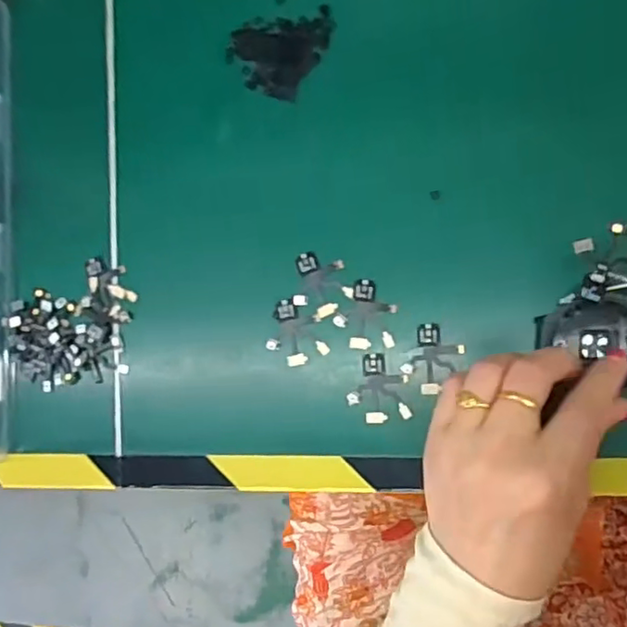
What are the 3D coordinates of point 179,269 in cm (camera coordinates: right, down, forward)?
(-7.4, -2.3, 34.3)

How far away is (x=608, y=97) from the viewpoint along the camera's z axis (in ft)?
1.18

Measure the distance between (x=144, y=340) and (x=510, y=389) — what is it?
203 millimetres

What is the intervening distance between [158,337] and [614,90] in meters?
0.30

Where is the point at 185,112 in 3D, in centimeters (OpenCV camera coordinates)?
(-7.0, -10.9, 35.3)

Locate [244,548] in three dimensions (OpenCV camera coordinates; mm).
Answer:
(-127, 441, 1076)

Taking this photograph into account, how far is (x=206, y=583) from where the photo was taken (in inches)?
43.02

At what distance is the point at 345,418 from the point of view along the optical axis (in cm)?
30.6

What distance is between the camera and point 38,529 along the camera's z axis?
1.26 meters

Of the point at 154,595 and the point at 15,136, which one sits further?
the point at 154,595

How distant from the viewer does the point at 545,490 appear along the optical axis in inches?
8.81

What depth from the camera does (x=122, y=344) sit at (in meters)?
0.35

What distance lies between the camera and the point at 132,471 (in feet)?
1.10

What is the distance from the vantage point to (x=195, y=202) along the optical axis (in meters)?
0.34

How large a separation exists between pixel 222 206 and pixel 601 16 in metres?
0.23

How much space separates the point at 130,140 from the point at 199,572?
960 mm

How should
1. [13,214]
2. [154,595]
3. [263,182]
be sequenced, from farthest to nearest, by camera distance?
1. [154,595]
2. [13,214]
3. [263,182]

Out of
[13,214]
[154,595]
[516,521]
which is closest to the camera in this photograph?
[516,521]

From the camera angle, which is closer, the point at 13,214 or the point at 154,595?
the point at 13,214

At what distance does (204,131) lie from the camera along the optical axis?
34.9cm

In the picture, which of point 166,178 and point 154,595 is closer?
point 166,178

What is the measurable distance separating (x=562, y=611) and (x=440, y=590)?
0.15 meters

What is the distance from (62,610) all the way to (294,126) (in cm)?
124.8
